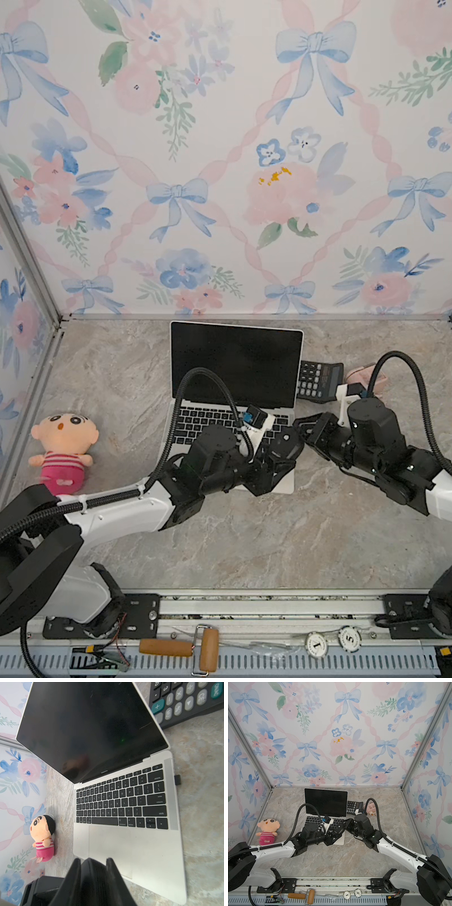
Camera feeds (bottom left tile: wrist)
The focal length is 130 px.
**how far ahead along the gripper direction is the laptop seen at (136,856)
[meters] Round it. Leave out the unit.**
0.10

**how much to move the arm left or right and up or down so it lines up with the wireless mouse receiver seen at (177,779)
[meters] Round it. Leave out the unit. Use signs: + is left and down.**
-0.13, -0.02

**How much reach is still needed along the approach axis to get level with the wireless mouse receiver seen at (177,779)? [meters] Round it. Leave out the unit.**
0.13

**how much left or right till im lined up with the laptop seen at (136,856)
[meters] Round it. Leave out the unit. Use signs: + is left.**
-0.08

